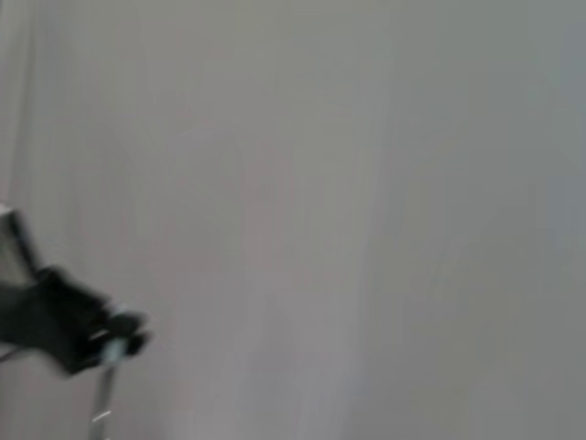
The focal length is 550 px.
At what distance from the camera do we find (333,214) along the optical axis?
0.722 meters

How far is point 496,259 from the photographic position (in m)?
0.569

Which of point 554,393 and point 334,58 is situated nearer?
point 554,393

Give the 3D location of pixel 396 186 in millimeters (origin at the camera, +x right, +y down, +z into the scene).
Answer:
(115, -41, 661)

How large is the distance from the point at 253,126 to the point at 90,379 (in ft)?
2.164

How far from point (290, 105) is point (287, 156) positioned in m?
0.073

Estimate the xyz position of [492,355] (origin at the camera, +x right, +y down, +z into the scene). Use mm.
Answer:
(193, 134, 559)

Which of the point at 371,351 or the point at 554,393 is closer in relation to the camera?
the point at 554,393

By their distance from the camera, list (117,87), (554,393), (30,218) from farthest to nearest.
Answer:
(30,218)
(117,87)
(554,393)

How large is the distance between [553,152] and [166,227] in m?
0.659

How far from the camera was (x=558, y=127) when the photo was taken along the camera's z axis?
0.547 m

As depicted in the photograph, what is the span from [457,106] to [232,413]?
0.525 m

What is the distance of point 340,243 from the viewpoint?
709 mm

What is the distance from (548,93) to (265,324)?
46.3 centimetres

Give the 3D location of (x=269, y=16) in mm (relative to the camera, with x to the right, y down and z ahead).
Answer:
(-44, -306, 835)

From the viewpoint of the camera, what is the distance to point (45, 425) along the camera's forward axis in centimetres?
126.2

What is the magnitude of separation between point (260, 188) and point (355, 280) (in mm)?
224

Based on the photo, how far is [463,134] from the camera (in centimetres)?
61.0

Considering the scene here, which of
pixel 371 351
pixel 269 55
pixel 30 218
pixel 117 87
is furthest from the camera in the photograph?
pixel 30 218

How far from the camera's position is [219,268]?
0.871 meters

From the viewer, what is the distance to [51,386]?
4.130 ft

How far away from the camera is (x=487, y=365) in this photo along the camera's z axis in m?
0.561
